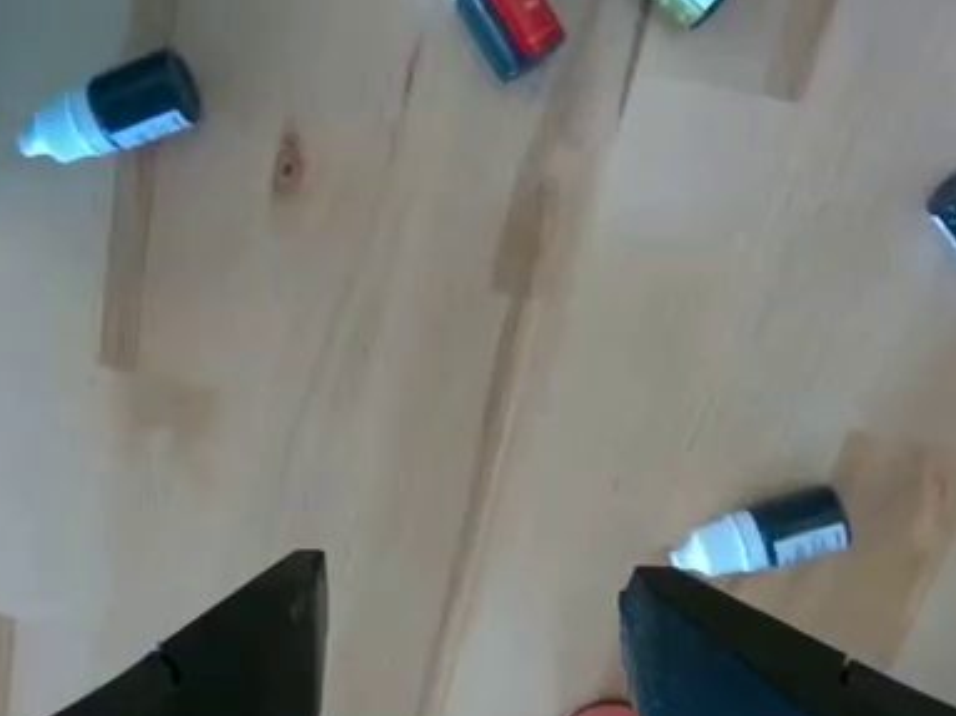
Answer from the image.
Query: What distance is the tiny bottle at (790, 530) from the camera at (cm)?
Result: Around 22.5 centimetres.
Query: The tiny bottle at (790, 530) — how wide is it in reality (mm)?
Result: About 18 millimetres, judging by the image.
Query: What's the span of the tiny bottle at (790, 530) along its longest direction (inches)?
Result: It's 1.9 inches long.
